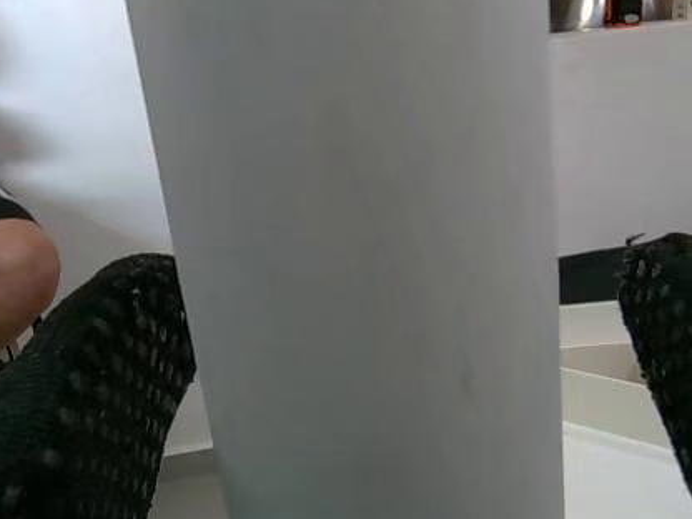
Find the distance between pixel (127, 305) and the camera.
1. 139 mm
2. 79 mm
2

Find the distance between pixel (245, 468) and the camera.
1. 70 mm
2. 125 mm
1

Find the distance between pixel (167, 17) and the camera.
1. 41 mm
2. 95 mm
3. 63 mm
3

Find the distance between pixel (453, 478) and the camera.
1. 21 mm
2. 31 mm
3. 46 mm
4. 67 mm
4

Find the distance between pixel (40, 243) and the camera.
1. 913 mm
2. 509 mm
1

